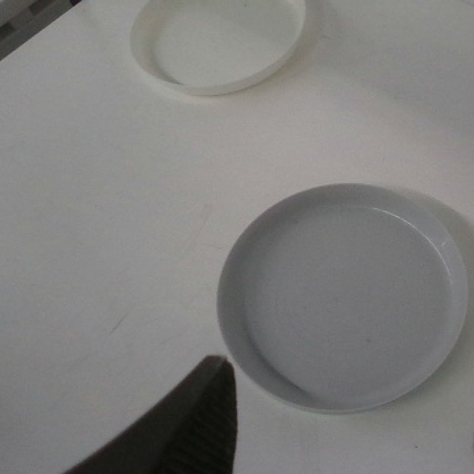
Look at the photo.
Teleop here, how wide is the light grey bowl located at x=342, y=296 so I can set the jaws (inches)? Round it. Use a full sentence.
In reality, the light grey bowl located at x=342, y=296 is 7 in wide.
So how far away from us is the light grey bowl located at x=342, y=296 in this picture (inches)? Round it. Use a full sentence.
The distance between the lens and the light grey bowl located at x=342, y=296 is 17 in.
I'd like to know the distance between the white bowl located at x=219, y=42 and the light grey bowl located at x=342, y=296. (in inches) Round it. Use a full sentence.
As the crow flies, the white bowl located at x=219, y=42 to the light grey bowl located at x=342, y=296 is 13 in.
